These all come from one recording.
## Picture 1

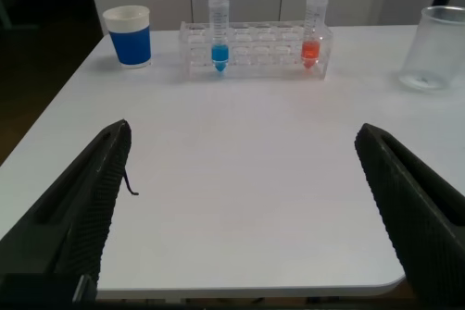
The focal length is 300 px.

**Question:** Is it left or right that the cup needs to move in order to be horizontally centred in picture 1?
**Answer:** Right

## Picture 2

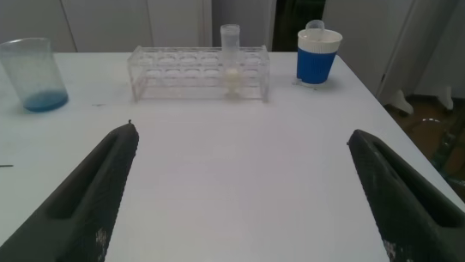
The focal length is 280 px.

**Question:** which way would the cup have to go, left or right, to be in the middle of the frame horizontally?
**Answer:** Right

